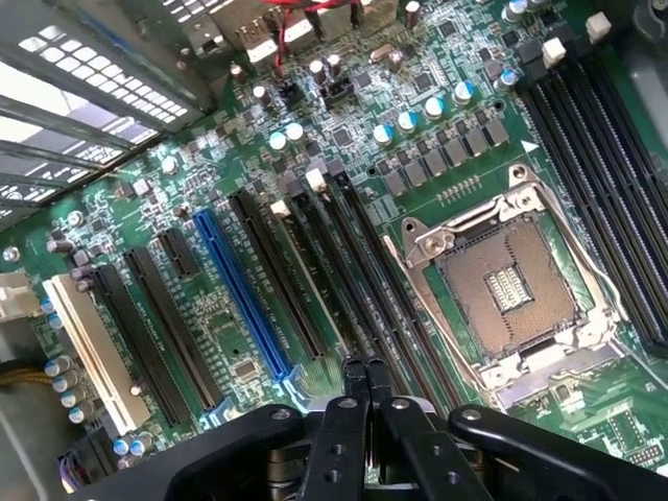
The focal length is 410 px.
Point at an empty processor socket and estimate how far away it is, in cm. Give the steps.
Position in the image: (508, 288)
Edge pixels: (482, 236), (535, 341)
Size in pixels = sqrt((535 - 482)^2 + (341 - 236)^2) = 118 px
Real size: about 5.7 cm
Distance = focal length * real size / size in pixels = 410 * 5.7 / 118 = 19.8 cm
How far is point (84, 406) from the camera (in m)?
0.216
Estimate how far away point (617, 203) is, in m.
0.186
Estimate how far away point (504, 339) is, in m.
0.197
